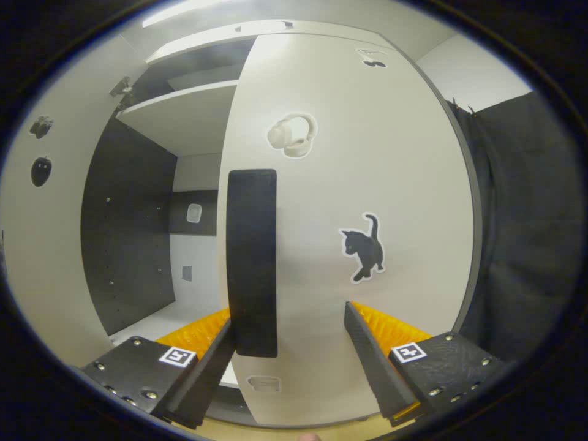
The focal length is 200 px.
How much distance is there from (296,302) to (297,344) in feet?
0.160

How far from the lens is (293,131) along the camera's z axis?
15.0 cm

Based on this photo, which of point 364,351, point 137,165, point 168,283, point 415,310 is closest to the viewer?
point 364,351

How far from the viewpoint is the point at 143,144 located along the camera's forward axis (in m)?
0.288

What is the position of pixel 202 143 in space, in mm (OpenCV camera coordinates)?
(-211, -206, 386)

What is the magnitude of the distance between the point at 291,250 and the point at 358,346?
0.095 m

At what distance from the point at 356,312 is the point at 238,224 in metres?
0.106

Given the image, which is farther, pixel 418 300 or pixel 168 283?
pixel 168 283

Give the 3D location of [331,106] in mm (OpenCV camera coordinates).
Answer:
(35, -122, 152)

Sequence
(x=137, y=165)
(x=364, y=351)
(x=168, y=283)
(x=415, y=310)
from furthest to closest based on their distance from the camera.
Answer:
(x=168, y=283)
(x=137, y=165)
(x=415, y=310)
(x=364, y=351)

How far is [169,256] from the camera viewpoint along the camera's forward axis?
41.9 cm

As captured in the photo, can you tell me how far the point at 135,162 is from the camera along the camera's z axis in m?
0.275

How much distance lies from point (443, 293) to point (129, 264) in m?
0.481

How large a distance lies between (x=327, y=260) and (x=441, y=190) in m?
0.136

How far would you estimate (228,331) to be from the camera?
3.99 inches

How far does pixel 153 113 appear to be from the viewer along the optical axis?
219 mm

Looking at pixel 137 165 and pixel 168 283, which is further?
pixel 168 283

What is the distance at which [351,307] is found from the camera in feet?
0.426

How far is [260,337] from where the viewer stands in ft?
0.357

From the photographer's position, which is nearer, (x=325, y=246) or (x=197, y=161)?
(x=325, y=246)

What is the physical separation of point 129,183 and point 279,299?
361 mm

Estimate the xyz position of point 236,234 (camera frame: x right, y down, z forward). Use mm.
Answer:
(-34, 10, 113)

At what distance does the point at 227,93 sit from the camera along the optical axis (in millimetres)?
218
